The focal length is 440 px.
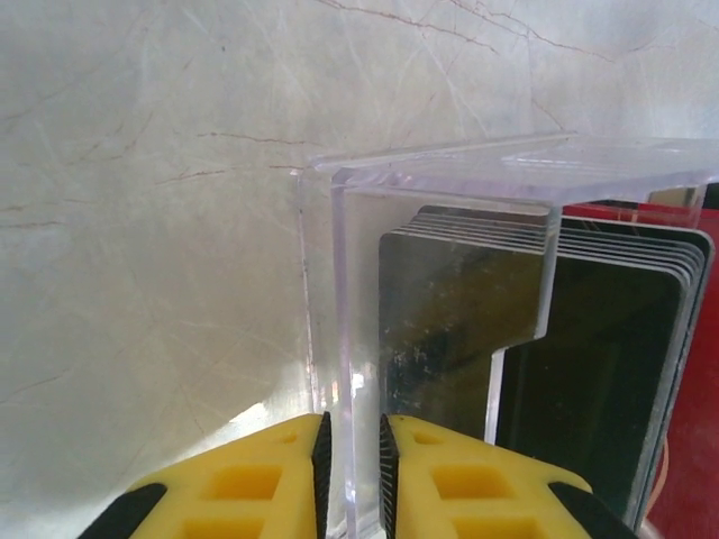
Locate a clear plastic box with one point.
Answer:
(451,180)

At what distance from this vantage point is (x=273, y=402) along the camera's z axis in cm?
10.1

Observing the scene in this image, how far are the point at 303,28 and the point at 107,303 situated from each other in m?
0.061

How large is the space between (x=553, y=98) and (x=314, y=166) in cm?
8.0

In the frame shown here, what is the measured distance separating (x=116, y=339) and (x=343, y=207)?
51 mm

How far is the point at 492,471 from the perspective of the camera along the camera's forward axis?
6.8 centimetres

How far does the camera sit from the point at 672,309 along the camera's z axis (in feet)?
0.242

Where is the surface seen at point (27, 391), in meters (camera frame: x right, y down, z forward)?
(-0.054, 0.020, 0.073)

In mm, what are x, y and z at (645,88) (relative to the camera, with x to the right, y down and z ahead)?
(102, -64, 152)

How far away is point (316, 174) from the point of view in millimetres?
91

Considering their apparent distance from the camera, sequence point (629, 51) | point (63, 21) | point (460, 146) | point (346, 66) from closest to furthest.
point (63, 21) < point (346, 66) < point (460, 146) < point (629, 51)

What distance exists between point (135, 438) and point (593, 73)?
0.514 ft

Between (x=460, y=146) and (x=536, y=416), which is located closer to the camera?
(x=536, y=416)

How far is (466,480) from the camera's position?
0.070 m

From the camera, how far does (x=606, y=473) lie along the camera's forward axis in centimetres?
8.4

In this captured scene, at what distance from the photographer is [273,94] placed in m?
0.082

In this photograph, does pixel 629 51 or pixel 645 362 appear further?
pixel 629 51

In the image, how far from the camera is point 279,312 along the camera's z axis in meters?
0.095
